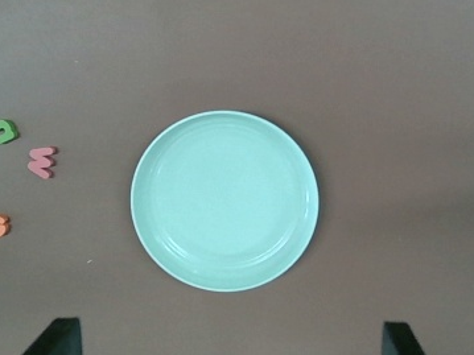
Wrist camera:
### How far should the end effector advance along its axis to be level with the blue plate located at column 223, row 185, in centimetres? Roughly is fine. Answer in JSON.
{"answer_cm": 39}

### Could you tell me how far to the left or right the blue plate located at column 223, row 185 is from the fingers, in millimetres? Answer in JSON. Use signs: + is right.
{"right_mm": -36}

